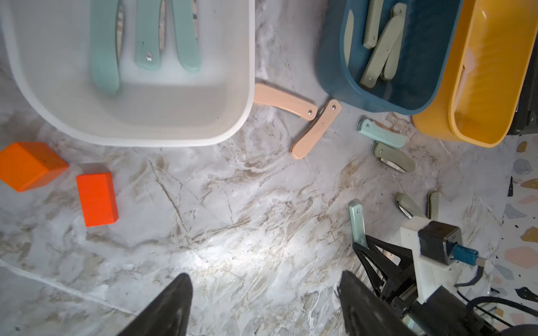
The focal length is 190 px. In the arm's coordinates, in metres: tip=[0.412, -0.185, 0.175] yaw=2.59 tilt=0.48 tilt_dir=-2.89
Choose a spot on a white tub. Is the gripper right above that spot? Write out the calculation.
White tub: at (174, 111)
Where the gripper would land: (224, 200)
Gap right in the image ~ -0.051 m
Gap up in the image ~ 0.102 m
Image right, in the arm's axes = (cos(yaw), sin(yaw)) = (cos(2.59), sin(2.59)) = (-0.852, 0.524)
Image up, in the arm's axes = (-sin(yaw), cos(yaw)) = (-0.524, -0.852)
Move = gap right * image right + gap up * image up = -0.051 * (-0.852, 0.524) + 0.102 * (-0.524, -0.852) = (-0.010, -0.114) m
New position = tip + move = (0.412, -0.185) + (-0.010, -0.114) = (0.402, -0.299) m
Distance to move = sqrt((-0.010)**2 + (-0.114)**2) = 0.114 m
Lined up (within 0.02 m)? 0.114 >= 0.02, so no
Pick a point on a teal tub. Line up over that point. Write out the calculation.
Teal tub: at (328, 66)
Where the gripper would land: (224, 200)
Gap right in the image ~ 0.120 m
Gap up in the image ~ 0.150 m
Image right, in the arm's axes = (cos(yaw), sin(yaw)) = (cos(2.59), sin(2.59)) = (-0.852, 0.524)
Image up, in the arm's axes = (-sin(yaw), cos(yaw)) = (-0.524, -0.852)
Move = gap right * image right + gap up * image up = 0.120 * (-0.852, 0.524) + 0.150 * (-0.524, -0.852) = (-0.181, -0.065) m
New position = tip + move = (0.412, -0.185) + (-0.181, -0.065) = (0.231, -0.250) m
Distance to move = sqrt((-0.181)**2 + (-0.065)**2) = 0.192 m
Lined up already (within 0.02 m)? 0.192 >= 0.02, so no
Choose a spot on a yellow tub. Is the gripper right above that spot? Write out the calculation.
Yellow tub: at (431, 122)
Where the gripper would land: (224, 200)
Gap right in the image ~ 0.313 m
Gap up in the image ~ 0.098 m
Image right, in the arm's axes = (cos(yaw), sin(yaw)) = (cos(2.59), sin(2.59)) = (-0.852, 0.524)
Image up, in the arm's axes = (-sin(yaw), cos(yaw)) = (-0.524, -0.852)
Move = gap right * image right + gap up * image up = 0.313 * (-0.852, 0.524) + 0.098 * (-0.524, -0.852) = (-0.318, 0.081) m
New position = tip + move = (0.412, -0.185) + (-0.318, 0.081) = (0.094, -0.104) m
Distance to move = sqrt((-0.318)**2 + 0.081**2) = 0.328 m
Lined up (within 0.02 m)? 0.328 >= 0.02, so no
